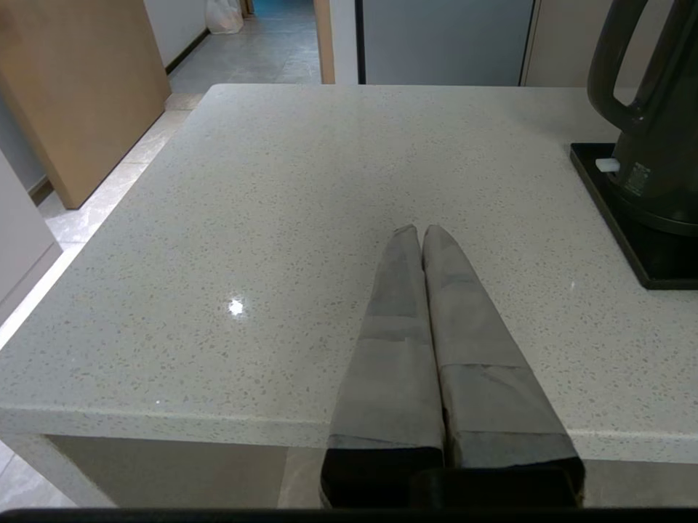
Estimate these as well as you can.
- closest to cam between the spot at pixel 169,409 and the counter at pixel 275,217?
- the spot at pixel 169,409
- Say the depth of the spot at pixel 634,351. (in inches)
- 14.3 in
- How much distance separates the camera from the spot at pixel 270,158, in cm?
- 60.3 cm
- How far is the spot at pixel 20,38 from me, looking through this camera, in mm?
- 1555 mm
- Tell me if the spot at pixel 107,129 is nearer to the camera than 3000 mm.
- yes
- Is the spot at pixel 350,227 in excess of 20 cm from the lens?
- yes
